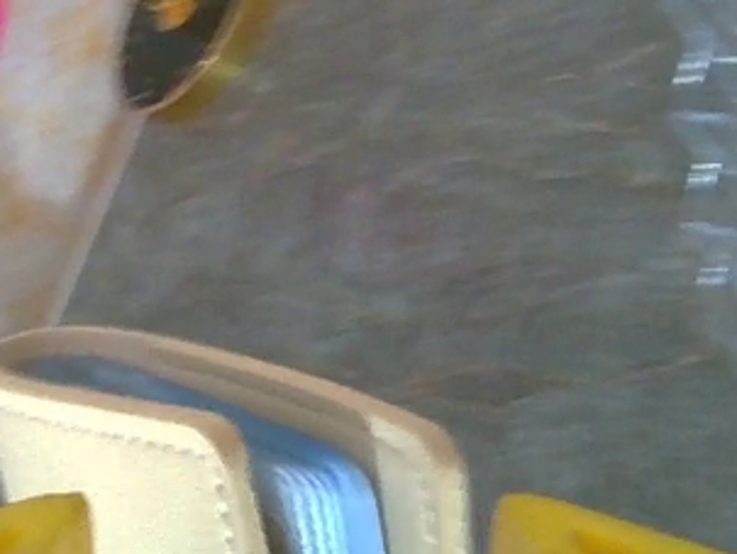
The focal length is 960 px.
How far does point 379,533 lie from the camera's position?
0.359 feet

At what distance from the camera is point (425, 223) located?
1.388ft

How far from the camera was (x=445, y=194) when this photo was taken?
41.9 centimetres

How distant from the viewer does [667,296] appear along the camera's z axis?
0.332 m

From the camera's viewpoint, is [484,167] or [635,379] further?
[484,167]

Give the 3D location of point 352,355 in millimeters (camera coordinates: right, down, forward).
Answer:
(-8, 34, 433)

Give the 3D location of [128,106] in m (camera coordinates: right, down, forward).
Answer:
(-0.162, -0.115, 0.626)

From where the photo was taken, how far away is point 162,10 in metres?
0.628

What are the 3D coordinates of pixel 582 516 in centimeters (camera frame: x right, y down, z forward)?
(1.9, 2.1, 9.0)

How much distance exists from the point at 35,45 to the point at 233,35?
205mm

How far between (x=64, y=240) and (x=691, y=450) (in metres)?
0.546

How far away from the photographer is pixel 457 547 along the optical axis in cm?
10.6

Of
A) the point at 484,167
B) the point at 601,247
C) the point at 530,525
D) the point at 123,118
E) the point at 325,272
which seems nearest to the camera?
the point at 530,525

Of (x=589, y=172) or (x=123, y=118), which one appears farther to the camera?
(x=123, y=118)

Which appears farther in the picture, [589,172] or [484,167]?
[484,167]

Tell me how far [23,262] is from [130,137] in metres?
0.149

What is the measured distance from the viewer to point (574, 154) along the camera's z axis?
37.6 cm

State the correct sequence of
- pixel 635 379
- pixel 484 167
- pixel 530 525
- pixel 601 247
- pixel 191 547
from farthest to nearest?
1. pixel 484 167
2. pixel 601 247
3. pixel 635 379
4. pixel 191 547
5. pixel 530 525

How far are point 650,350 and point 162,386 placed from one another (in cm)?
23.5

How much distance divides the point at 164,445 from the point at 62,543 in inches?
0.99

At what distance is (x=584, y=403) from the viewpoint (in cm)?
34.4

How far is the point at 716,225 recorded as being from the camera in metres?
0.326

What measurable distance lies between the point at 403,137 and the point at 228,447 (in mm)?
359
